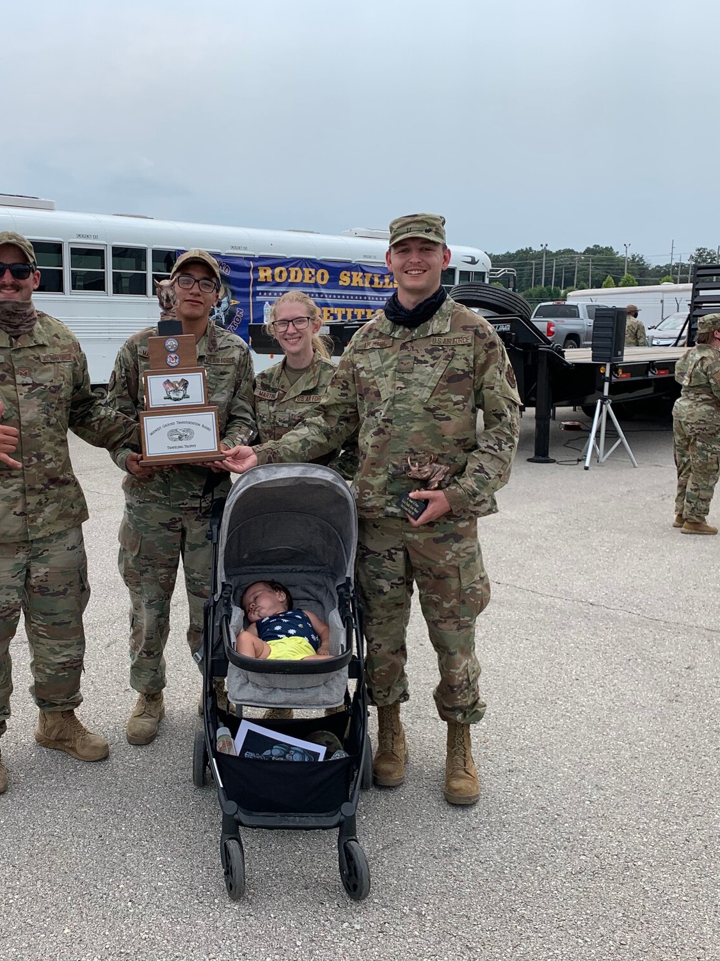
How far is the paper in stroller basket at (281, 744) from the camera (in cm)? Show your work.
Edge pixels: (234, 737), (346, 754)
True span ≈ 38.1 cm
Apparent span = √((346 - 234)² + (754 - 737)²) = 113 px
Focal length ≈ 890 px
Distance from the camera = focal length · true span / apparent span = 890 · 38.1 / 113 = 300.1 cm
